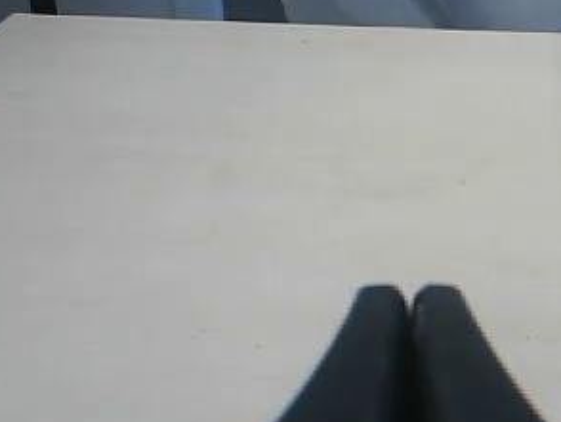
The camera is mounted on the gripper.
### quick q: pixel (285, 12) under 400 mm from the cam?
no

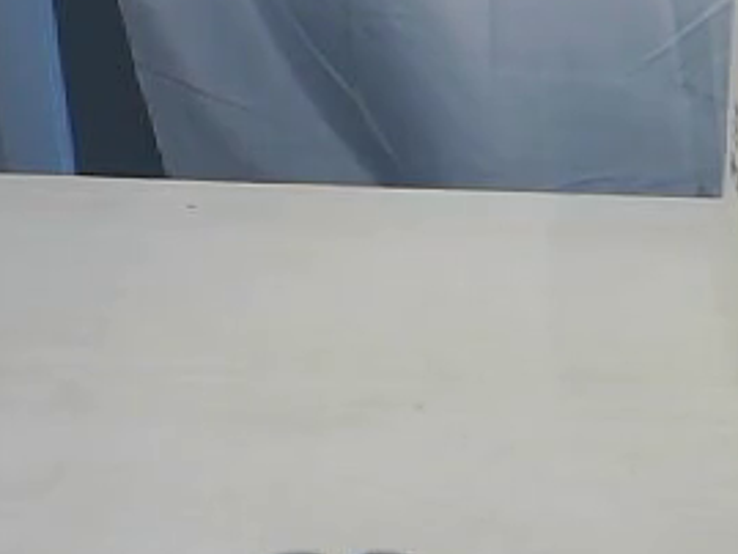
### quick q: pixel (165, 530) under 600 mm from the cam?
yes

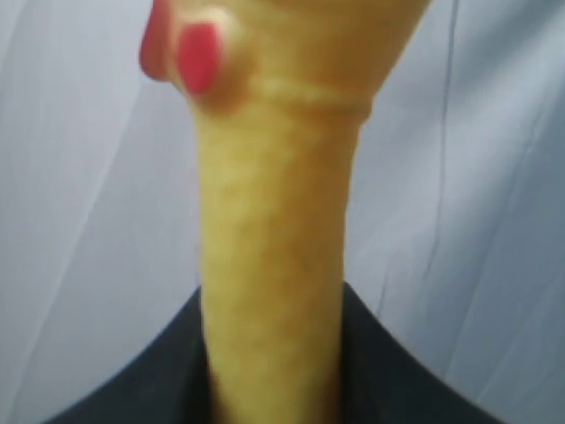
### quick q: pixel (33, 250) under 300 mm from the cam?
no

